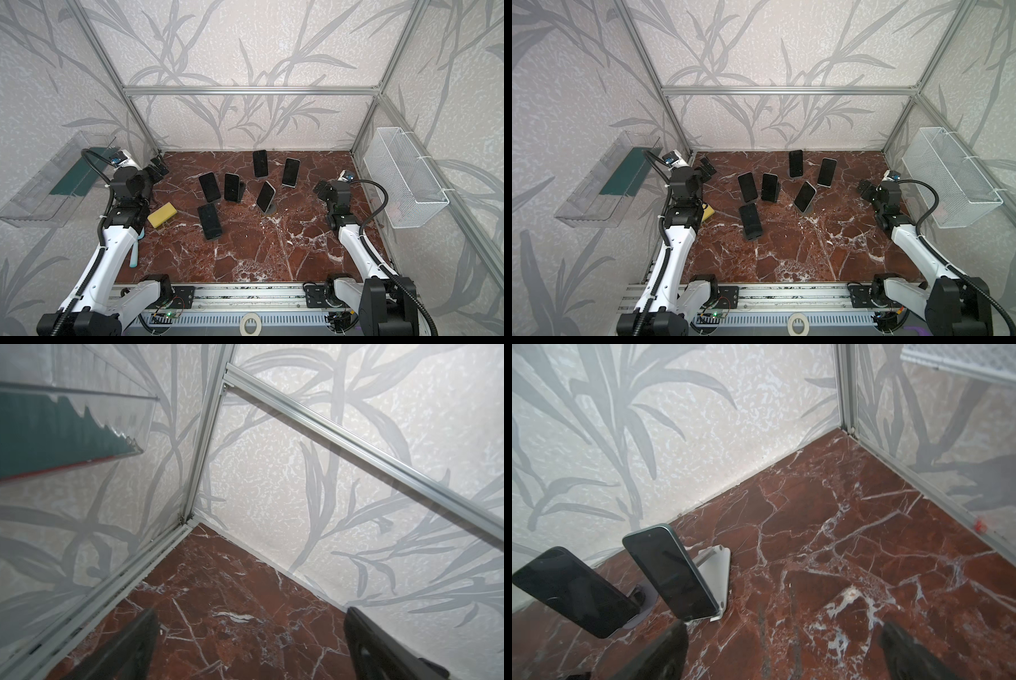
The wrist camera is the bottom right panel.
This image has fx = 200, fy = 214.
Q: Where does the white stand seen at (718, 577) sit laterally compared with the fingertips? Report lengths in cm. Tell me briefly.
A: Roughly 10.4cm left for the white stand seen at (718, 577).
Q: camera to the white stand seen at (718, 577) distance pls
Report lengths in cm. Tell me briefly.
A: It's roughly 33.2cm from the lens.
